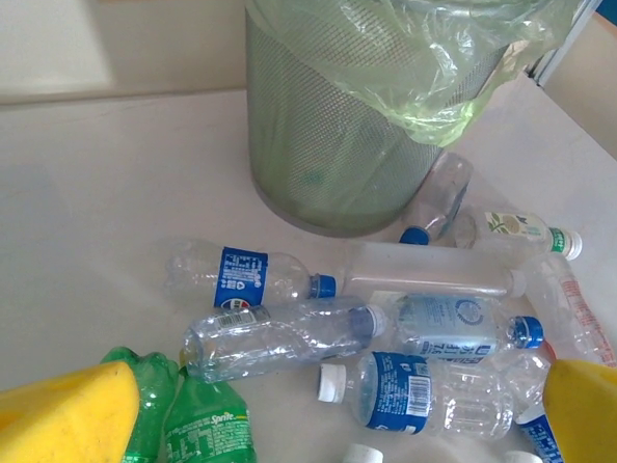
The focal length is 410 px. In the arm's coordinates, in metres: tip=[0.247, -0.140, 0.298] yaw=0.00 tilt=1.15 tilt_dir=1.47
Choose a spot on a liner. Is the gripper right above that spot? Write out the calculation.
Liner: pixel (447, 76)
Spot straight below the gripper: below the image
Error right in the image ≈ 0.084 m
Error up in the image ≈ 0.220 m
Image right, in the arm's axes = (cos(yaw), sin(yaw)) = (cos(0.00), sin(0.00)) = (1.000, 0.000)
Image up, in the arm's axes = (-sin(yaw), cos(yaw)) = (0.000, 1.000)
Move = error right · image right + error up · image up = 0.084 · (1.000, 0.000) + 0.220 · (0.000, 1.000) = (0.084, 0.220) m
Goal = tip + move = (0.247, -0.140) + (0.084, 0.220) = (0.331, 0.080) m
Distance to move = √(0.084² + 0.220²) = 0.235 m
Lined up (within 0.02 m)? 0.235 ≥ 0.02, so no
